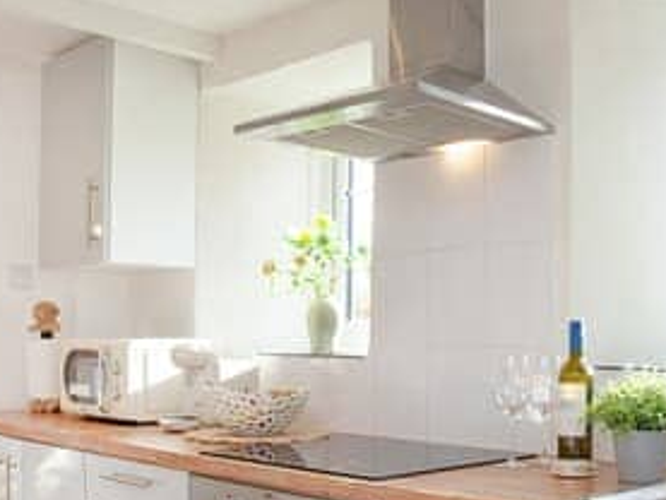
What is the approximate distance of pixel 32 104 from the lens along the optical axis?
142 inches

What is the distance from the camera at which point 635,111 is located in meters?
2.28

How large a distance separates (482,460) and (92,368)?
5.02ft

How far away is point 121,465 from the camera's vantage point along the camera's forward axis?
244 centimetres

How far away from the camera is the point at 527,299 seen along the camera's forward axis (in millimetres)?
2190

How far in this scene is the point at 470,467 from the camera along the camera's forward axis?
6.37ft

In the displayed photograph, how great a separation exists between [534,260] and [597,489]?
26.8 inches

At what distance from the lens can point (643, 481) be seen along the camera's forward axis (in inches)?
67.8

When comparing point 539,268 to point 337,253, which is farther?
point 337,253

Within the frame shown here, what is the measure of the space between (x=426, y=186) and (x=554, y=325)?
577 millimetres

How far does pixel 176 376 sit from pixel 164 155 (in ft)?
2.54

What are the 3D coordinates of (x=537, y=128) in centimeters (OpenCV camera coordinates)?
(48, -28, 214)

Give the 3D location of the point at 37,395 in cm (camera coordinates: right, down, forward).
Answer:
(-101, 51, 335)

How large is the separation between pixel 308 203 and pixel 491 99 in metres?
1.54

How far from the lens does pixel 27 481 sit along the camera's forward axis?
9.40 ft

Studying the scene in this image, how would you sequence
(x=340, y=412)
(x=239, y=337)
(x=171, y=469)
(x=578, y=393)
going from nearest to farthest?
(x=578, y=393) < (x=171, y=469) < (x=340, y=412) < (x=239, y=337)

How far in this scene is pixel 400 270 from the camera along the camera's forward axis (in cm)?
254

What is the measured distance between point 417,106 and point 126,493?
123 centimetres

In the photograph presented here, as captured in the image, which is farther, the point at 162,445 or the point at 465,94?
the point at 162,445

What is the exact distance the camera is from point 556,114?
2.20 metres

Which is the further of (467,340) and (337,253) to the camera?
(337,253)

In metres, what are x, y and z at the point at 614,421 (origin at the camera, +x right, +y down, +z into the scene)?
(0.56, 0.34, 1.76)

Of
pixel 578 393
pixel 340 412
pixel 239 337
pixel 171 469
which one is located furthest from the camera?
pixel 239 337
